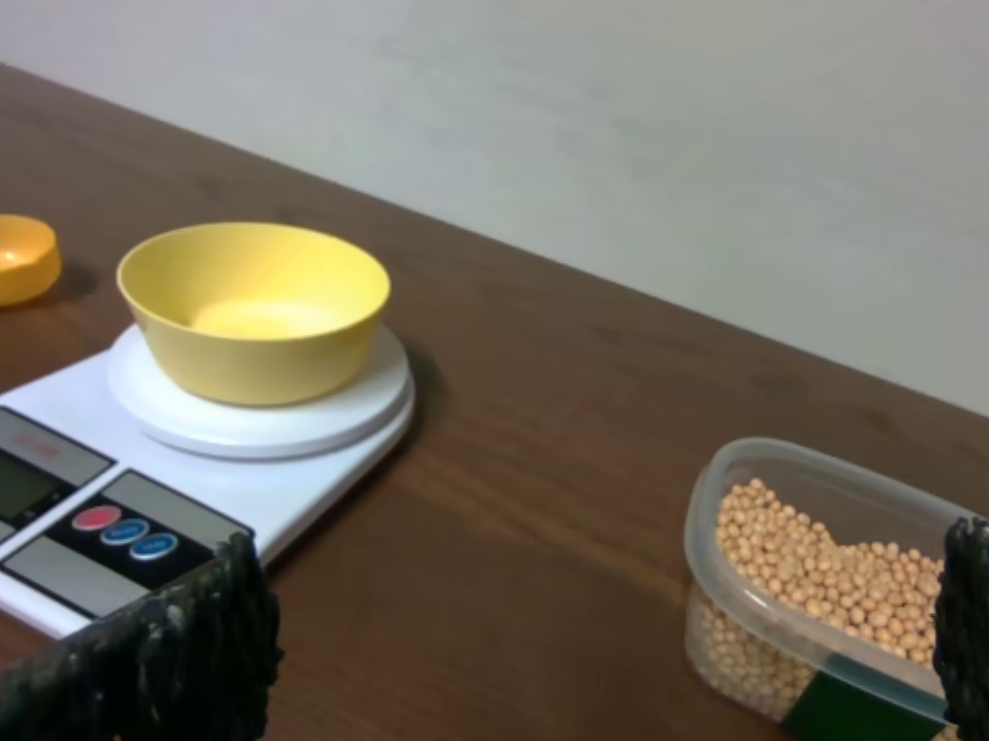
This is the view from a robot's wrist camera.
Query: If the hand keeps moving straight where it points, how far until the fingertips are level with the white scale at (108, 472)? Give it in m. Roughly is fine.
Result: 0.16
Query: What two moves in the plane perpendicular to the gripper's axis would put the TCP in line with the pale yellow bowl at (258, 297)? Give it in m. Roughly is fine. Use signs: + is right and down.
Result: [-0.18, 0.04]
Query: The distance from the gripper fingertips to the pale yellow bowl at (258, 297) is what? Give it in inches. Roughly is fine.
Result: 13
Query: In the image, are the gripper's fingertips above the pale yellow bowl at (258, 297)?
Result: no
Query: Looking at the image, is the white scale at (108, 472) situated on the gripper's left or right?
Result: left
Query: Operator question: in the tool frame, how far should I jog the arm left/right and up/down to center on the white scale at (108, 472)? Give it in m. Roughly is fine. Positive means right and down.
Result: [-0.21, 0.09]
